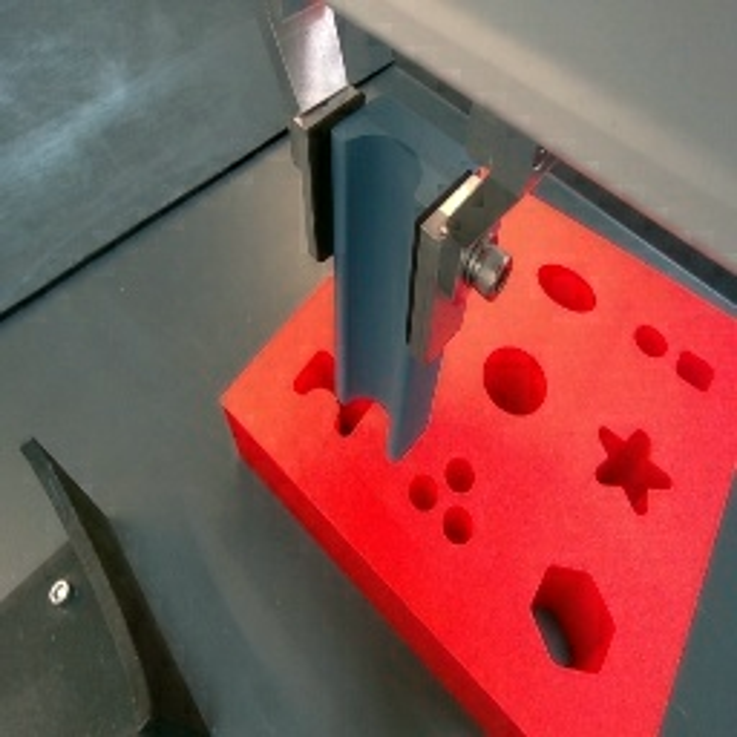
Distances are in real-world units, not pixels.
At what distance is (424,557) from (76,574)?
7.66 inches

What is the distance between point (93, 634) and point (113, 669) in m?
0.019

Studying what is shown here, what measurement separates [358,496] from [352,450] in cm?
2.0

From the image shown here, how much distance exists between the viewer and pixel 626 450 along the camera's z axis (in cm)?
24.1

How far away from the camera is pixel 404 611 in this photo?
0.209 m

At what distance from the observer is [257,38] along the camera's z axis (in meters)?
0.425

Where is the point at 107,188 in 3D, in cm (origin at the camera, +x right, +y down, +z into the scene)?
(-20.8, -11.2, 36.8)

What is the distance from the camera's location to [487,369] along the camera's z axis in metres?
0.267

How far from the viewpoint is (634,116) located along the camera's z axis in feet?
0.200

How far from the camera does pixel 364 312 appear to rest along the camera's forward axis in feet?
0.552

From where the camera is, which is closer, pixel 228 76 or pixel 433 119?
pixel 228 76

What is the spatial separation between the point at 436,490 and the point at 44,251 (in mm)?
331

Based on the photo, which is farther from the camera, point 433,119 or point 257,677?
point 433,119

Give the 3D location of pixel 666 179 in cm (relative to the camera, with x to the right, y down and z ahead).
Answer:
(4.2, -1.9, 6.1)

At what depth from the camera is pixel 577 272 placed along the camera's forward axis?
11.36 inches

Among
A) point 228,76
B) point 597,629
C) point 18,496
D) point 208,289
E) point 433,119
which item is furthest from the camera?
point 433,119

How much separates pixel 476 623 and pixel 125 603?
160 millimetres

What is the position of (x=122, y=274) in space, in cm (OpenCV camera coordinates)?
(-19.2, -5.7, 36.1)

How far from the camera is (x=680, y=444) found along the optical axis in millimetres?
234

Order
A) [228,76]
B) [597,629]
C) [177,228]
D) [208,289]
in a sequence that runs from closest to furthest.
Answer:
[597,629], [208,289], [177,228], [228,76]

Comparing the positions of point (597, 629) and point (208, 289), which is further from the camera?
point (208, 289)

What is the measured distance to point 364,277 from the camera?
15.9 cm

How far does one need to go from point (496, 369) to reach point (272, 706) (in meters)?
0.186
